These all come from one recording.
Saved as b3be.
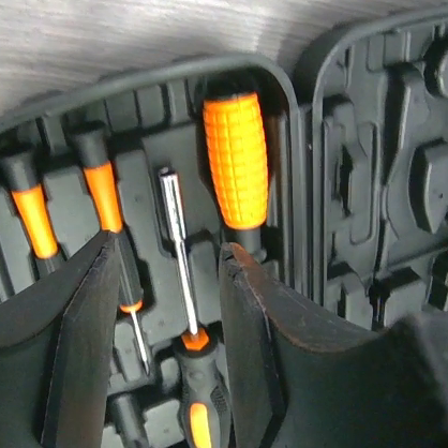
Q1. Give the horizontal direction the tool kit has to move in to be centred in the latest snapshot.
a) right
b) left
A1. b

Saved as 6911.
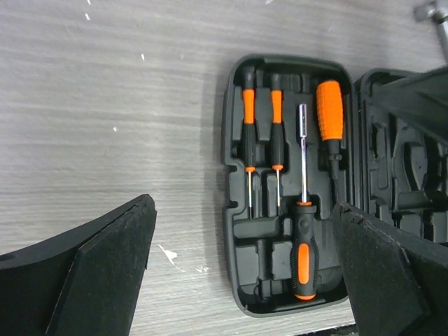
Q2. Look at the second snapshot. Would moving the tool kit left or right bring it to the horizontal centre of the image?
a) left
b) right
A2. a

